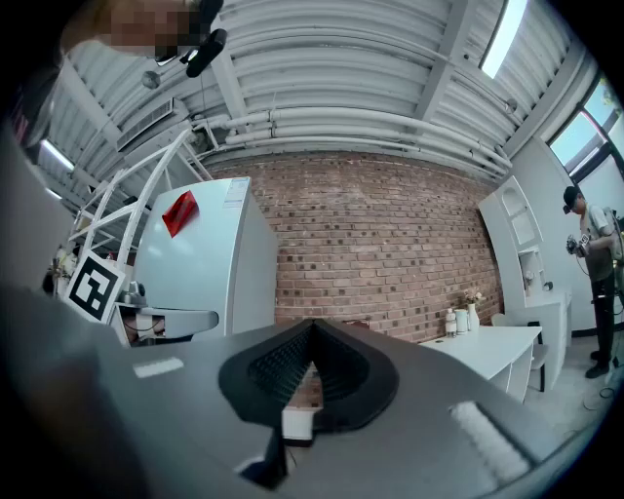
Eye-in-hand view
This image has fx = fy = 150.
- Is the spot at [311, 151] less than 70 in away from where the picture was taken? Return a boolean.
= true
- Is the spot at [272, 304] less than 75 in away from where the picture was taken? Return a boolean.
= true
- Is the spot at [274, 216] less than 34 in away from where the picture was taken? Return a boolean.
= false
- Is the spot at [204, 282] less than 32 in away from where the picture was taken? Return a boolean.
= true
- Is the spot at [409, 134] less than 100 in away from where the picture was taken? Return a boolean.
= true
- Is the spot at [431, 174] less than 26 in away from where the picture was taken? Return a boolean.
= false
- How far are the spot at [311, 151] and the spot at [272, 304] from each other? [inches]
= 58.3
